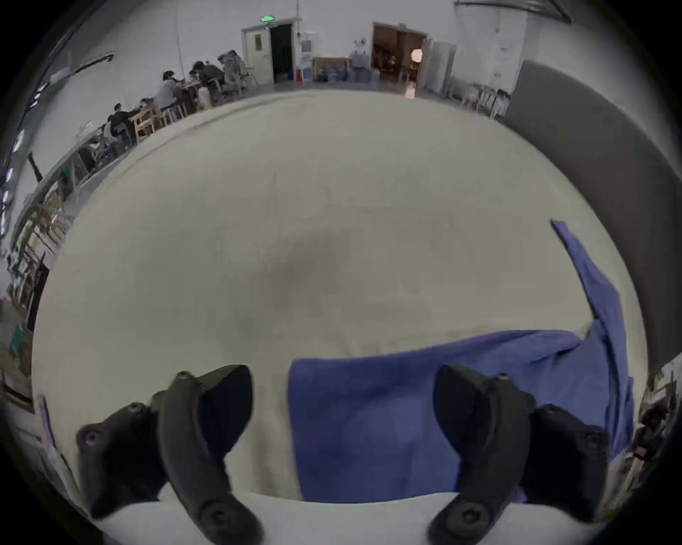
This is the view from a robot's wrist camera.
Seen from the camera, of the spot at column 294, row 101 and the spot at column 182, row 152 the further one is the spot at column 294, row 101.
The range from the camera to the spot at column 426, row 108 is 19.2 inches.
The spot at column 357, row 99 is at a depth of 18.7 inches.
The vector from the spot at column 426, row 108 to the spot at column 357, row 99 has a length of 9.2 inches.
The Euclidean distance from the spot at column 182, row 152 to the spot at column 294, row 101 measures 14.5 inches.
